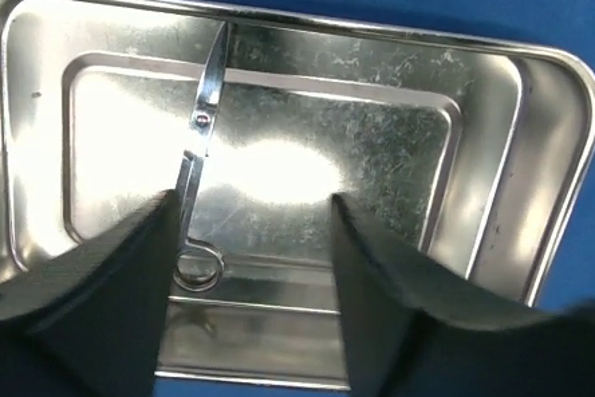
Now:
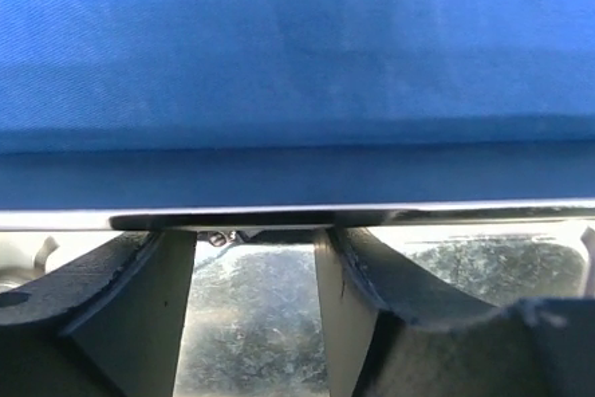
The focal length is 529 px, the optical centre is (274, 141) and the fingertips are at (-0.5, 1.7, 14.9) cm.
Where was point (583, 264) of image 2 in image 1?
[448, 128]
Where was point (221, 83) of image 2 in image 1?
out of view
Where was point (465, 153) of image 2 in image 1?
[381, 21]
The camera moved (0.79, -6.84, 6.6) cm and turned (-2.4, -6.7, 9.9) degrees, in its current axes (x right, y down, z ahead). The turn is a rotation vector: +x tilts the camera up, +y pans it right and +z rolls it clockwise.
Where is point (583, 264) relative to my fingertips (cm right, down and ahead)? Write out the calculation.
In image 1: (448, 128)
Lens distortion: small
Corrected for the turn = (448, 128) rotated by (2.4, 6.7, -9.9) degrees = (513, 68)
Shift in y = 68 - 264 = -196 px
Pixels from centre = 68 - 141 = -73 px
Depth = (focal length * move down - pixels from centre * move ahead) / shift = (529 * (-6.84) - (-73) * 6.6) / (-196) = (-3618.36 - (-481.8)) / (-196) = -3136.56 / (-196) = 16.0 cm
Right of the camera ≈ 9.5 cm
Down from the camera ≈ 3.8 cm
From the fingertips = (right, down, depth) - fingertips = (9.5, 3.8, 16.0) - (-0.5, 1.7, 14.9) = (10.0, 2.1, 1.1) cm
Would closing now pinch that exact spot? no
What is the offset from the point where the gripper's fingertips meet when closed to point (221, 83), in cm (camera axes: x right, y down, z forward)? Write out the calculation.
In image 1: out of view, so can't triangulate
Estimated depth ≈ 13.9 cm
Right of the camera = (x - centre x) * depth / focal length = (221 - 274) * 13.9 / 529 = -1.4 cm
Down from the camera = (y - centre y) * depth / focal length = (83 - 141) * 13.9 / 529 = -1.5 cm
From the fingertips = (right, down, depth) - fingertips = (-1.4, -1.5, 13.9) - (-0.5, 1.7, 14.9) = (-0.9, -3.2, -1.0) cm
Would closing now pinch that exact spot? no
